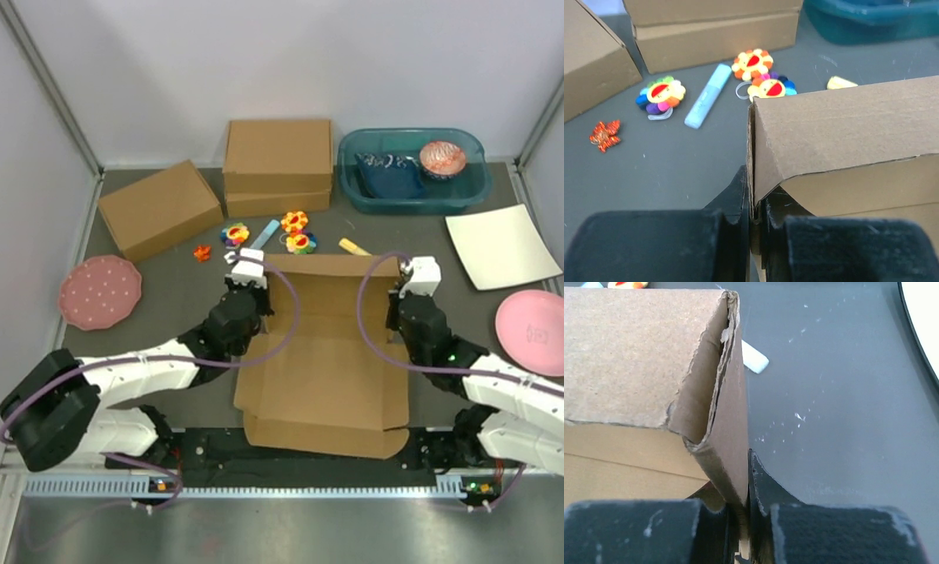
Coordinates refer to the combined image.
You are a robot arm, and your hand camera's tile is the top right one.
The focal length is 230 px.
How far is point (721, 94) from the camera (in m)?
0.36
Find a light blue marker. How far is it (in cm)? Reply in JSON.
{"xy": [707, 97], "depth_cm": 33.8}
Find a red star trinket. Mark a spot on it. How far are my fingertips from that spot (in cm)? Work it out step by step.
Where the fingertips would meet: pixel (755, 170), depth ≈ 14.9 cm
Red star trinket: pixel (605, 134), depth ≈ 30.9 cm
Ahead = object depth - fingertip depth = 30.9 - 14.9 = 16.0 cm
Right of the fingertips ≈ -20.5 cm
Down from the fingertips ≈ -2.9 cm
Total distance = sqrt(ahead^2 + right^2 + down^2) = sqrt(16.0^2 + (-20.5)^2 + (-2.9)^2) = 26.2 cm
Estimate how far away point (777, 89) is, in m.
0.34
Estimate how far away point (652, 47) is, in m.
0.34
